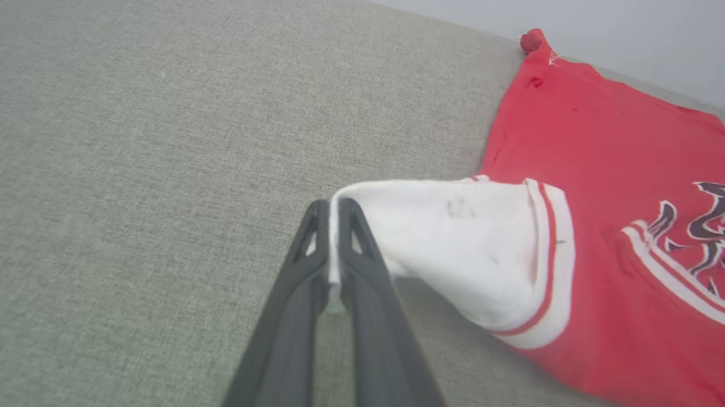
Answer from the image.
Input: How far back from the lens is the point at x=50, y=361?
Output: Close to 114 millimetres.
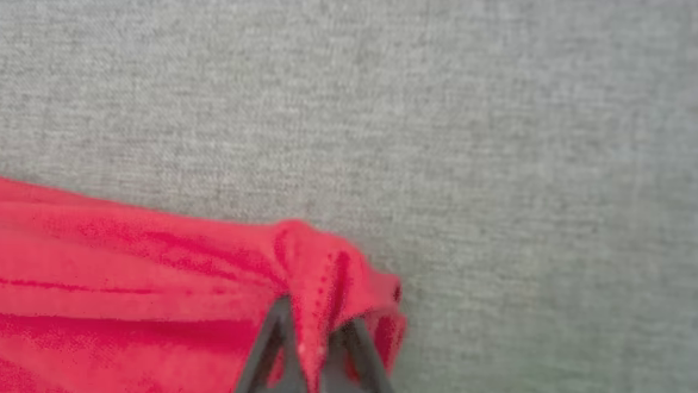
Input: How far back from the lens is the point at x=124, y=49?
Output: Close to 145 millimetres.
